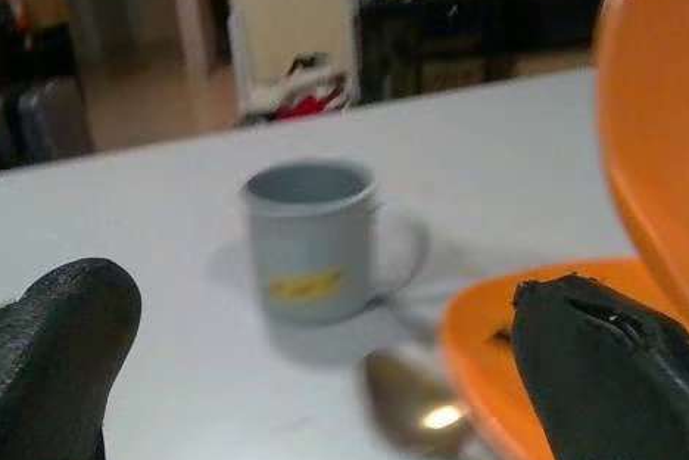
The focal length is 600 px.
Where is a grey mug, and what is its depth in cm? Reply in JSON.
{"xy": [312, 241], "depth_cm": 33.7}
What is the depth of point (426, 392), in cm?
28.6
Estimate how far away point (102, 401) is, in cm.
8.8
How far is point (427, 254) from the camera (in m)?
0.424
